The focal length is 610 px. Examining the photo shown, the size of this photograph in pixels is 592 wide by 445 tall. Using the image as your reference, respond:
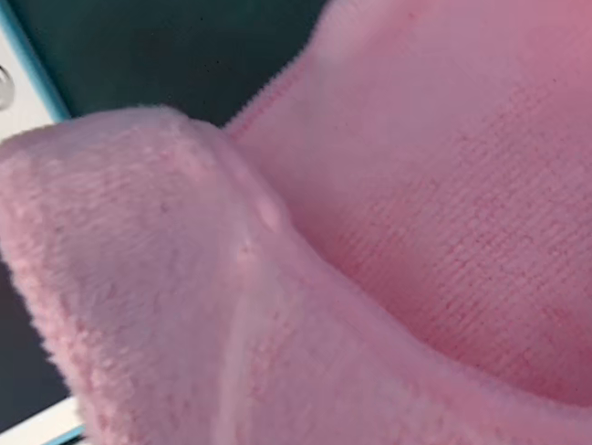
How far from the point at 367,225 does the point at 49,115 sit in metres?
0.108

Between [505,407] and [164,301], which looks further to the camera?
[164,301]

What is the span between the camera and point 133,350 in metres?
0.113

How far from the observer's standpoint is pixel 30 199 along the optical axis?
0.408ft

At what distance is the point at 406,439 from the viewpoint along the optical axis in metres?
0.087

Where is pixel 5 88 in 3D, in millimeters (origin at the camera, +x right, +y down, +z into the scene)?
(-75, -32, 203)

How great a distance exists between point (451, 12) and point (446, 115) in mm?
21

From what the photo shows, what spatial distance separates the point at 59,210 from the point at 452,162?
2.81 inches

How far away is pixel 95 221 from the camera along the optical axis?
121 millimetres

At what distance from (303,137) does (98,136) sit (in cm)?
3.9

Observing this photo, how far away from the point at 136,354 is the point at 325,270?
0.113 feet

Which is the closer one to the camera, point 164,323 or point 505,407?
point 505,407

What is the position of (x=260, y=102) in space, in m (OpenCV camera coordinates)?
(-0.006, -0.024, 0.151)

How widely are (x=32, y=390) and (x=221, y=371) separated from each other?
5.17 inches

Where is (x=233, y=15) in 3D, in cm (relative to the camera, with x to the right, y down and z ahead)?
(-1.3, -4.8, 17.5)

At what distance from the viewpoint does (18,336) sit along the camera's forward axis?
216 millimetres

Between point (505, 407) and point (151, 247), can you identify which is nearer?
point (505, 407)

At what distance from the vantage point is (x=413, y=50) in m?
0.133

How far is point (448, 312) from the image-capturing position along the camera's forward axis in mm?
119

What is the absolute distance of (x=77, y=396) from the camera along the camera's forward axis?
0.116 m

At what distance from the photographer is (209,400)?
0.106m
